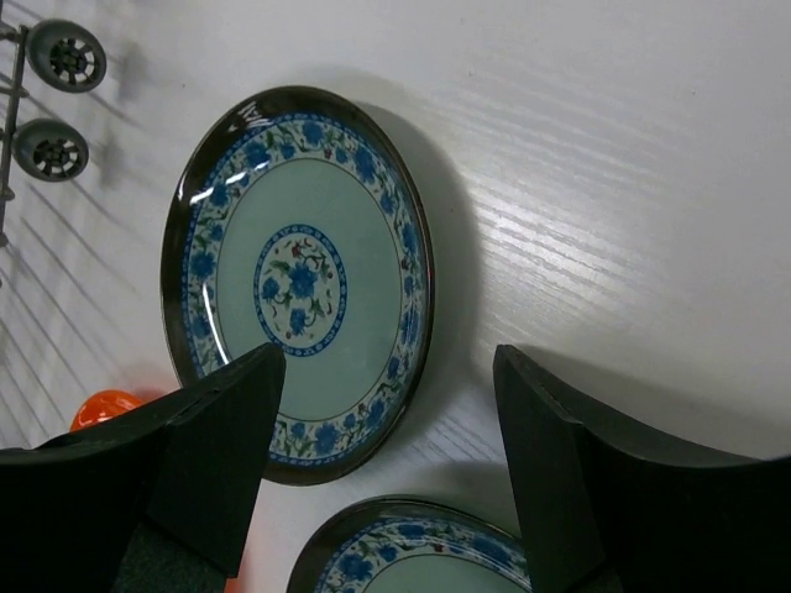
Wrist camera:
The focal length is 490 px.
* **the patterned plate located at column 298, row 246 camera distance (m):** 0.20
* **the patterned plate located at column 298, row 246 L/R:** left
